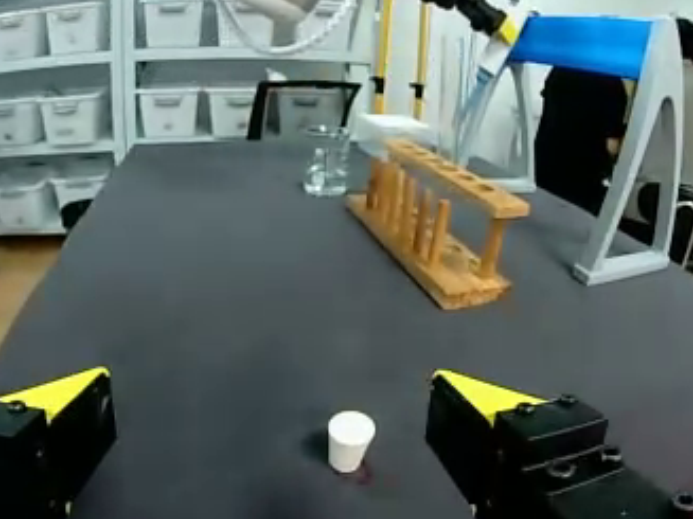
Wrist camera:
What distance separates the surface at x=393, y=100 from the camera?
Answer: 2.550 metres
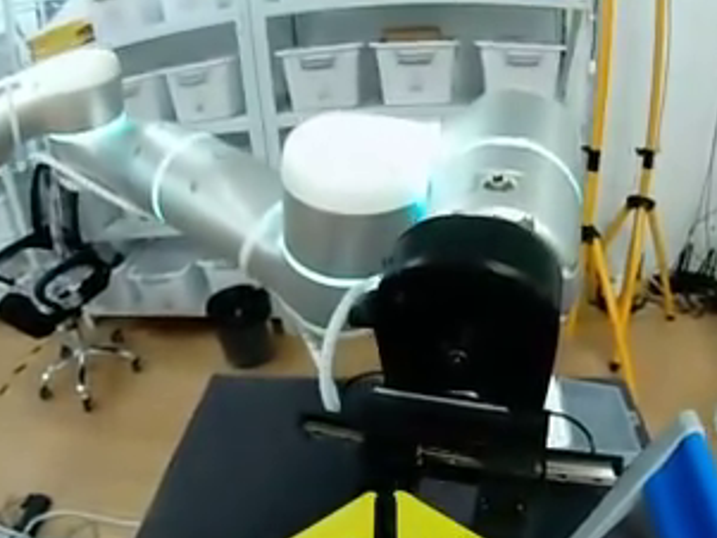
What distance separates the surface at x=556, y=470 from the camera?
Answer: 0.168 metres
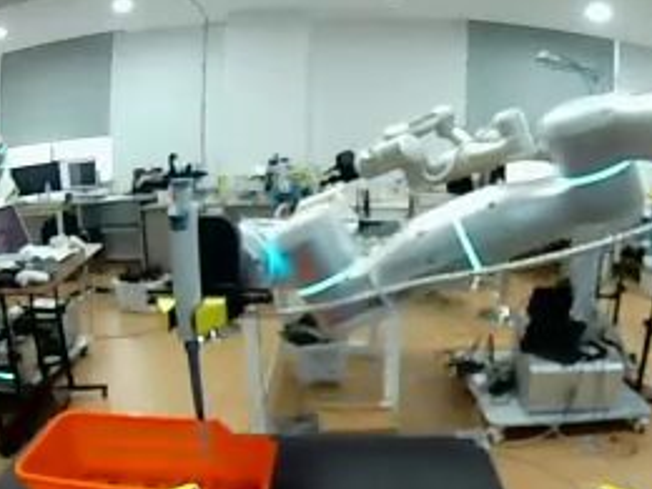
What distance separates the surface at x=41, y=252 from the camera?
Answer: 2.086 metres
